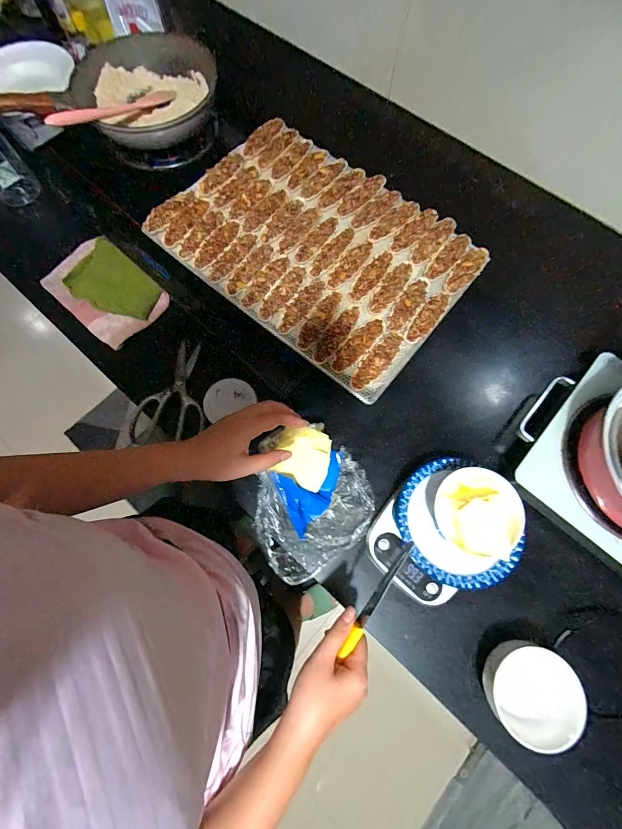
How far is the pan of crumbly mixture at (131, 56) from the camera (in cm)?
60.4
